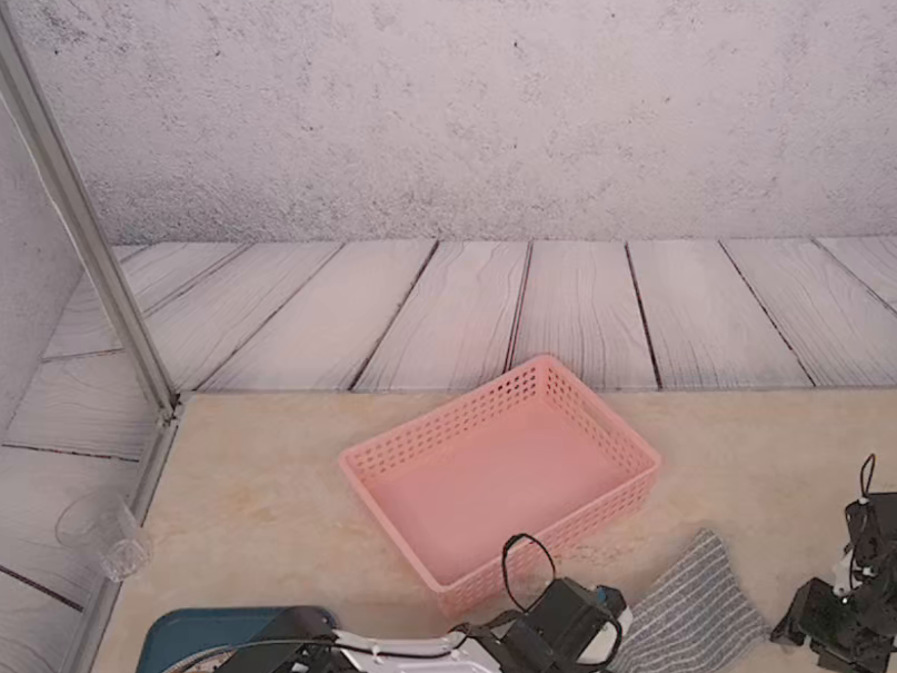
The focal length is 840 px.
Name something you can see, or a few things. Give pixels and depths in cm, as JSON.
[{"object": "grey striped square dishcloth", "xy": [689, 610], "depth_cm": 93.0}, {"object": "pink plastic basket", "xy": [531, 453], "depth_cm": 114.3}, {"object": "clear plastic cup", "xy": [99, 527], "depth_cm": 104.3}]
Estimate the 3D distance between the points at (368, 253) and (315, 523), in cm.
35.9
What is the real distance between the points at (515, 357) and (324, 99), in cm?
43.7
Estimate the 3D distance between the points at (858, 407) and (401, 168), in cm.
73.2
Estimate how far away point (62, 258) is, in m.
1.030
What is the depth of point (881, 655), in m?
0.862
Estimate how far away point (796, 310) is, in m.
1.167
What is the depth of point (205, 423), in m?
1.215
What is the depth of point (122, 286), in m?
1.112
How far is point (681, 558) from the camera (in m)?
0.967
